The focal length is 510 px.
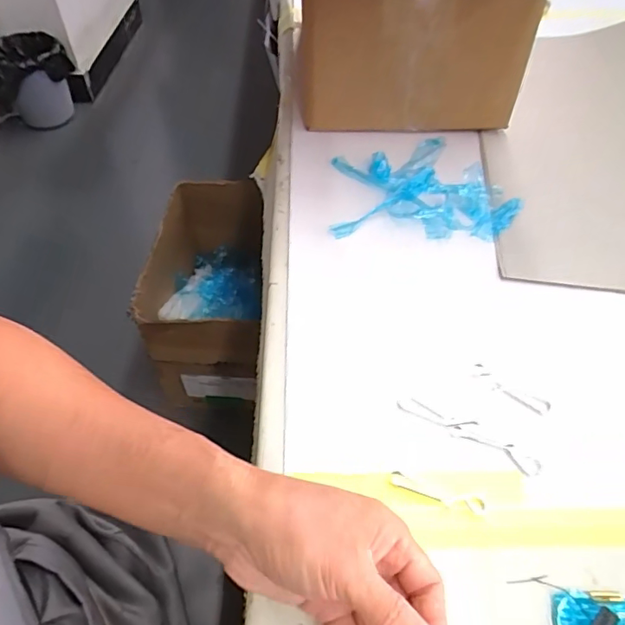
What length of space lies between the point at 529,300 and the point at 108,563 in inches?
16.08

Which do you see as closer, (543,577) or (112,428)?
(112,428)

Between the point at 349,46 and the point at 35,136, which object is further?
the point at 35,136

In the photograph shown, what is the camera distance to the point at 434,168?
0.58 meters

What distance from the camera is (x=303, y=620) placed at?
293mm

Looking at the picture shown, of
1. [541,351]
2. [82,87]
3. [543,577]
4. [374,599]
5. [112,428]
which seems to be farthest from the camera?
[82,87]

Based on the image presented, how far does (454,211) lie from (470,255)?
59 millimetres

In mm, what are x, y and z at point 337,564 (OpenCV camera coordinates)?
(11, 116, 233)

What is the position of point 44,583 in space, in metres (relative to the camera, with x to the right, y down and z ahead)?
(-0.176, 0.177, 0.331)

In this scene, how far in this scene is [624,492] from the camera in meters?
0.34

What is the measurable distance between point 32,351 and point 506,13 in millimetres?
542

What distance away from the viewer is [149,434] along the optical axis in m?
0.28

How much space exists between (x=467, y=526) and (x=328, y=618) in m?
0.11

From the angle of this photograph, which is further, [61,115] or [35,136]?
[35,136]

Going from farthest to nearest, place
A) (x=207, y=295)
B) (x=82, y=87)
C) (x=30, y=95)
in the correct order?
(x=82, y=87) → (x=30, y=95) → (x=207, y=295)

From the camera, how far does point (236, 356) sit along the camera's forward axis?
1.05m

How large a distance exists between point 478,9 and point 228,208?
805mm

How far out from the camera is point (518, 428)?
37.4 cm

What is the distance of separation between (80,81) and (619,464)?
2215 mm

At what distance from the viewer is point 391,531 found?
0.862 feet

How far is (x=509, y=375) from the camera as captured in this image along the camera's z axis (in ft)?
1.32

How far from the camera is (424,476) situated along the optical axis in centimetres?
34.9

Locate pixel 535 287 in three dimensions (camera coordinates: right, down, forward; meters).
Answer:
(0.205, -0.023, 0.465)
